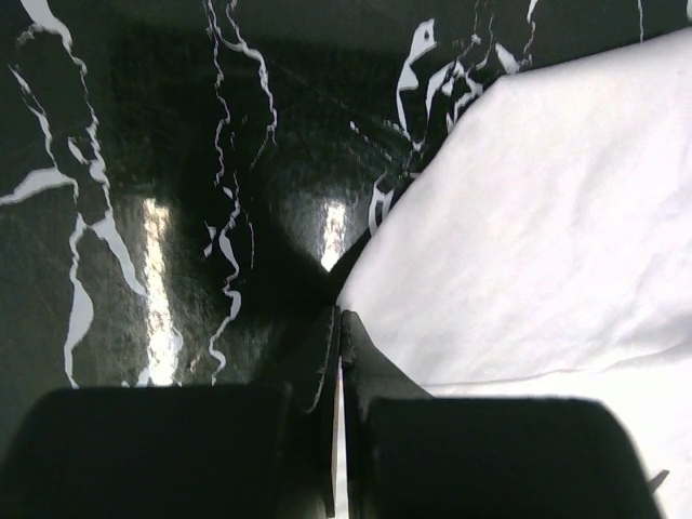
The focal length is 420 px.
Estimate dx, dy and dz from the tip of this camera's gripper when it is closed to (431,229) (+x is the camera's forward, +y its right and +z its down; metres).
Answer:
(0.004, 0.033, -0.032)

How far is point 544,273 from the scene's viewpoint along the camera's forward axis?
0.571ft

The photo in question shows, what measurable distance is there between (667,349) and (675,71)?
0.13 meters

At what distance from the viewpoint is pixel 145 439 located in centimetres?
3.2

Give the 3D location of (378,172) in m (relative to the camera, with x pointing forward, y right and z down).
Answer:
(0.144, 0.011, -0.031)

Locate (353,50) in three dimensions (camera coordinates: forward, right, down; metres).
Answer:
(0.129, 0.002, -0.065)

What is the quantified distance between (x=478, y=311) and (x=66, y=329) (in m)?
0.15

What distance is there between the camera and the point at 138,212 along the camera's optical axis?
128 mm

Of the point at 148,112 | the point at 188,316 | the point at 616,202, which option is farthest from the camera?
the point at 616,202

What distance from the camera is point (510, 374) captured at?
7.39 inches

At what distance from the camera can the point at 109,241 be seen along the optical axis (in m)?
0.13

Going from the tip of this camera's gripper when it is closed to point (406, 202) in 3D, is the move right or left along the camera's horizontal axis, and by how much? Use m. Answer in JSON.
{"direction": "right", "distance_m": 0.022}

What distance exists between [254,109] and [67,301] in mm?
83

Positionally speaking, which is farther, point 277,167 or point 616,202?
point 616,202

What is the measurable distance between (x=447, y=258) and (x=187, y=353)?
3.94 inches

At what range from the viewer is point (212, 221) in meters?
0.14

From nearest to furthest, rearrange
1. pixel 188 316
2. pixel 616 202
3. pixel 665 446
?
pixel 188 316, pixel 616 202, pixel 665 446

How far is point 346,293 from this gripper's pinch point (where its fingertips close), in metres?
0.01

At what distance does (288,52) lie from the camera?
0.12 m

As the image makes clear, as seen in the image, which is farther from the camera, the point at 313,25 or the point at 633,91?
the point at 633,91

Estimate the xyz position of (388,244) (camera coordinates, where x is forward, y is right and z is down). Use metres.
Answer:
(0.151, 0.015, -0.007)

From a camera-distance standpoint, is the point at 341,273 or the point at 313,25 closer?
the point at 313,25

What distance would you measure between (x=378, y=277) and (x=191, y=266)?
65 millimetres

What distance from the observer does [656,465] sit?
25.1cm

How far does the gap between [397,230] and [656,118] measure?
0.11 metres

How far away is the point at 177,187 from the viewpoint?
0.13m

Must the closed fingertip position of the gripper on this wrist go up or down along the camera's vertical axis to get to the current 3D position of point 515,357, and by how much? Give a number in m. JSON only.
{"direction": "down", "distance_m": 0.022}
